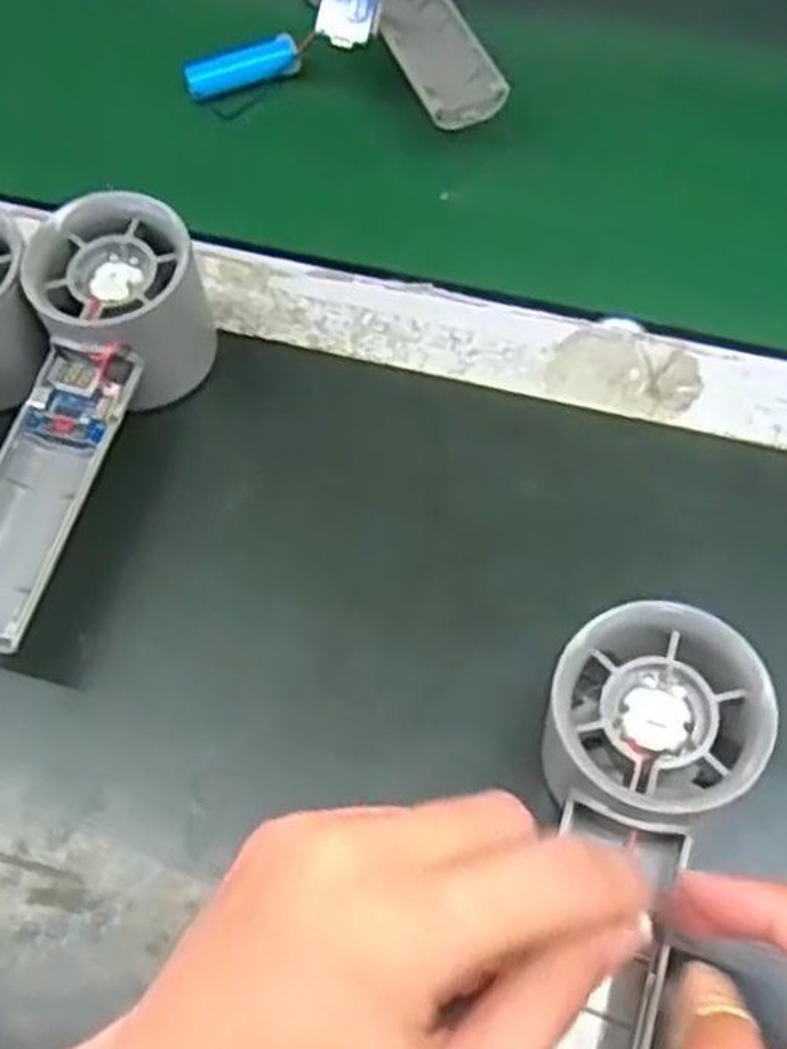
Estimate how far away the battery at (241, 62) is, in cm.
47.7
